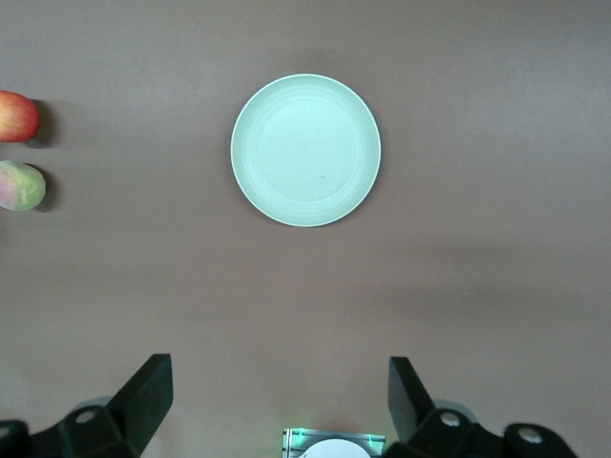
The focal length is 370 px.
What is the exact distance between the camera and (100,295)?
2.110 feet

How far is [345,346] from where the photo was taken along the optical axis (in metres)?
0.644

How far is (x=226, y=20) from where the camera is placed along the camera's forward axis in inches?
21.23

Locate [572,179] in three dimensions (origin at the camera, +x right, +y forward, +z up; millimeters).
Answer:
(410, 568, 79)

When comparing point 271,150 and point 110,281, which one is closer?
point 271,150

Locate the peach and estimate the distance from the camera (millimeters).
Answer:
(19, 184), 550 millimeters

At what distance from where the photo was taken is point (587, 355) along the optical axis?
62.8cm

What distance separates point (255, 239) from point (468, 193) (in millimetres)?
348

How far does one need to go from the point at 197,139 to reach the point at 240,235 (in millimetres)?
166

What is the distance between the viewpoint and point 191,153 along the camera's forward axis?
0.584m

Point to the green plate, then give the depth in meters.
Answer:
(305, 151), 0.569 meters

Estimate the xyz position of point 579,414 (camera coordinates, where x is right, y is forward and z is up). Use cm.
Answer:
(48.5, 65.3, -32.8)

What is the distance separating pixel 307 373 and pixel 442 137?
45.8 centimetres

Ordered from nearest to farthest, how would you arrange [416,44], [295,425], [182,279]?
[416,44] → [182,279] → [295,425]

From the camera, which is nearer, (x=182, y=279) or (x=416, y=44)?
(x=416, y=44)

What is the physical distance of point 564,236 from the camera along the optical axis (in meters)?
0.587

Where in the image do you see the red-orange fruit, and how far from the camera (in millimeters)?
[13,114], 521 millimeters

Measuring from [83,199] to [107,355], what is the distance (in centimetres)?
28.5

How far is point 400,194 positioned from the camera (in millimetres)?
584

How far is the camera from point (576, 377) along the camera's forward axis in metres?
0.638
